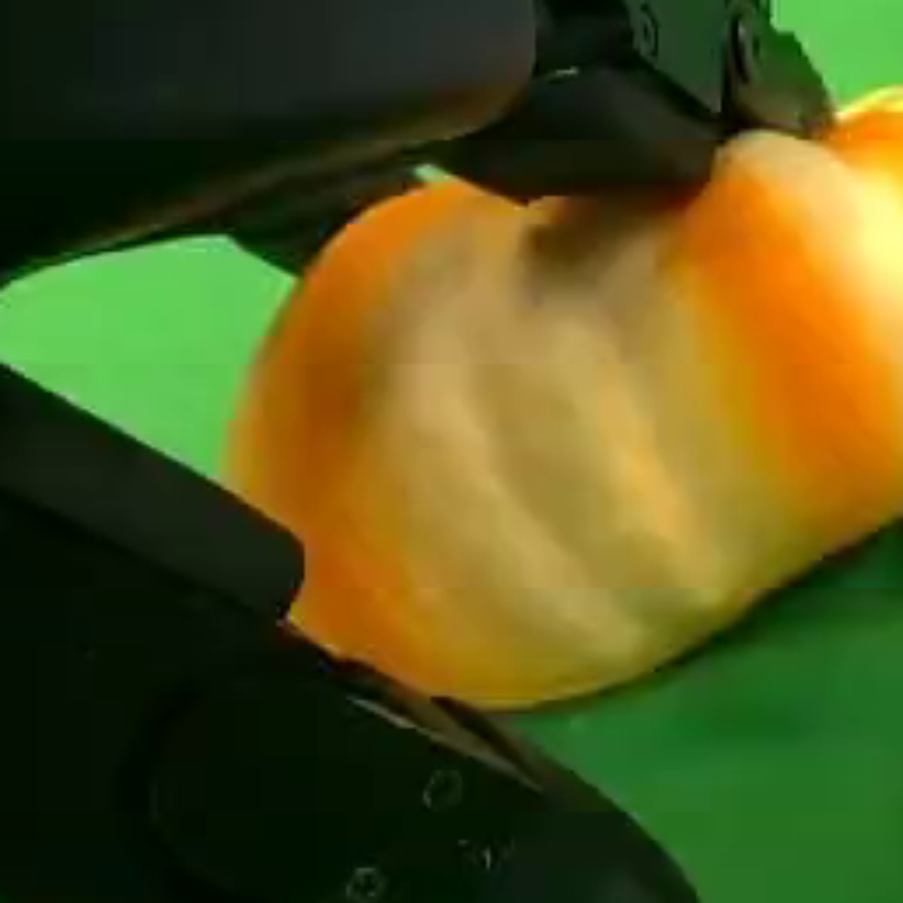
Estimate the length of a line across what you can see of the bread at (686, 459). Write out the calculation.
Real size: about 4.5 cm
Opposite edges: (631, 196), (721, 627)
Apparent size = sqrt((721 - 631)^2 + (627 - 196)^2) = 440 px
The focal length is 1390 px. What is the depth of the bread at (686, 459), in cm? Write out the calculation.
Depth = focal length * real size / apparent size = 1390 * 4.5 / 440 = 14.2 cm
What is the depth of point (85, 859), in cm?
9.1
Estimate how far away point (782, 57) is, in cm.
14.7
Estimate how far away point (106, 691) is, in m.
0.090
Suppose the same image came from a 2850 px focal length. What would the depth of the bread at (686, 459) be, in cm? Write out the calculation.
Depth = focal length * real size / apparent size = 2850 * 4.5 / 440 = 29.1 cm
